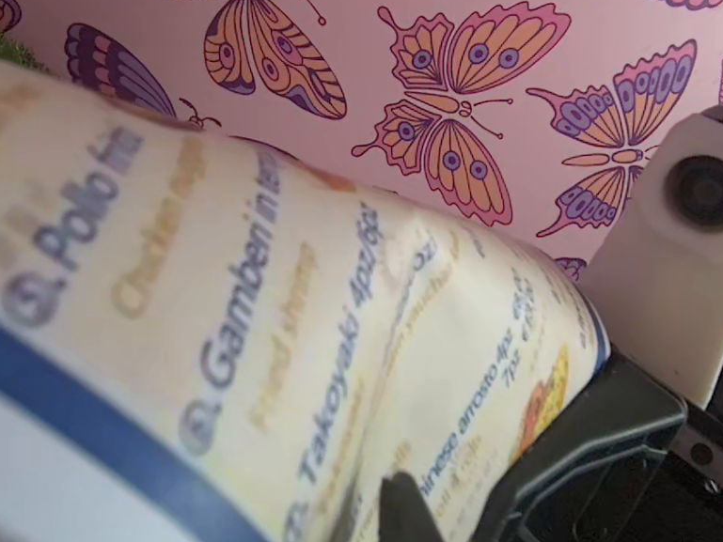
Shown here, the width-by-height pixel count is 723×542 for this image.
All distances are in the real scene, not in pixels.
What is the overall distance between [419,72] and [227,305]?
24.78 inches

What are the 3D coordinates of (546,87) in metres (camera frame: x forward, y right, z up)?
(0.665, 0.198, 0.186)

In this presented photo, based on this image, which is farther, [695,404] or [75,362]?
[695,404]

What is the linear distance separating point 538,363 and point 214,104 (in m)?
0.608

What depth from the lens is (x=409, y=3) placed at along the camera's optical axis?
62.4cm

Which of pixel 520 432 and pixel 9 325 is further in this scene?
pixel 520 432

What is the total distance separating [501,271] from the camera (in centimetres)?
14.2

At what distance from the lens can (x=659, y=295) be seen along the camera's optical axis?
21.0 centimetres

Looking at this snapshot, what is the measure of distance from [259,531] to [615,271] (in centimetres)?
17.7

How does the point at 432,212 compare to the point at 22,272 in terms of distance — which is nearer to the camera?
the point at 22,272

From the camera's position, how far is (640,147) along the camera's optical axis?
69.4 centimetres

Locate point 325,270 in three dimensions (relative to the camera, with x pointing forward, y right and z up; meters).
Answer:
(0.088, -0.005, 0.001)

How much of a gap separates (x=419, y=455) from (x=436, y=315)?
0.023 metres

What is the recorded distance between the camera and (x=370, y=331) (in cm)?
9.6

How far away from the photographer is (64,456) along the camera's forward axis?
5.6 centimetres

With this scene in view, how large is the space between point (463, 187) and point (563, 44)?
0.183 meters

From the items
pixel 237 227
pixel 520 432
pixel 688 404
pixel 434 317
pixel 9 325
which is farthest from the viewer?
pixel 688 404

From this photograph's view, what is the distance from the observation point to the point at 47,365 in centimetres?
5.5

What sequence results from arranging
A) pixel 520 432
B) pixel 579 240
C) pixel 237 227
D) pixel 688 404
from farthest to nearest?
pixel 579 240, pixel 688 404, pixel 520 432, pixel 237 227

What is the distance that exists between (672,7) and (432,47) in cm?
24.6

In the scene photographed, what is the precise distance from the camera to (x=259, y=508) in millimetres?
73

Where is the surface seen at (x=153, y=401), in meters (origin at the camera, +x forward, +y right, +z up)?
(0.062, -0.020, -0.011)

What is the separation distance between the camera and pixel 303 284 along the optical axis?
0.271ft
